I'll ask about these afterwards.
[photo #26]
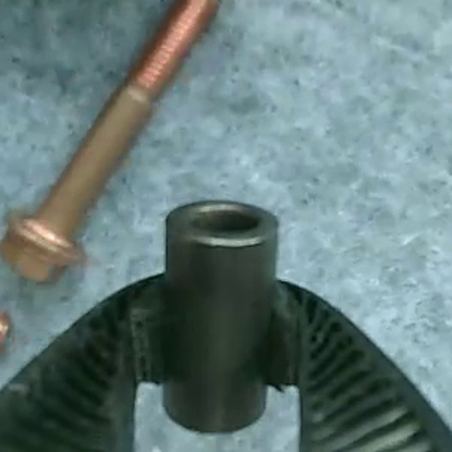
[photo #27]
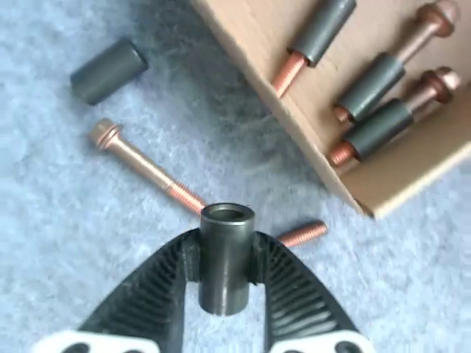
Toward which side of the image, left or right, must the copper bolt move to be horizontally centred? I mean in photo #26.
Right.
